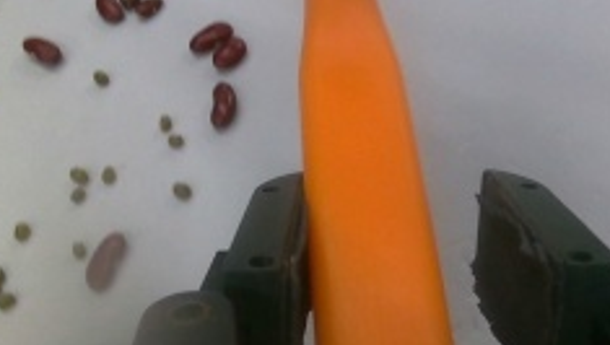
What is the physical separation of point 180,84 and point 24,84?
56mm

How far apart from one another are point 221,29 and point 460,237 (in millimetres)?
111

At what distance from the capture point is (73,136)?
193 mm

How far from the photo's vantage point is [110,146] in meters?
0.19

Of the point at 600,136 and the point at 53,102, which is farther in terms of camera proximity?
the point at 53,102

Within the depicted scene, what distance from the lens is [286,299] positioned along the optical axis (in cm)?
7.4

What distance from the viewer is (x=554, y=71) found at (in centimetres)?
19.1

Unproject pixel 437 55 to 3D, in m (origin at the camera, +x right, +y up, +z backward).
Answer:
(0.047, 0.041, -0.198)

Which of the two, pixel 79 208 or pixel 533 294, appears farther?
pixel 79 208

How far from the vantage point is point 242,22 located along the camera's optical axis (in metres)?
0.21

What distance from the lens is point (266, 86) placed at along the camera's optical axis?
0.646 feet

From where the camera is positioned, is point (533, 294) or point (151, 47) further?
point (151, 47)

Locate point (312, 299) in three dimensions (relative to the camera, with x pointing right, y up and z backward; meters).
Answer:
(0.001, -0.019, -0.084)

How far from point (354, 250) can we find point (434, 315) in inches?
0.57

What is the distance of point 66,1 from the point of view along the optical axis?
0.733 feet

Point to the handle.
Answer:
(354, 68)

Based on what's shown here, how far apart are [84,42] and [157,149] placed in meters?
0.06

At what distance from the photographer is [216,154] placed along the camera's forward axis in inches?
7.31
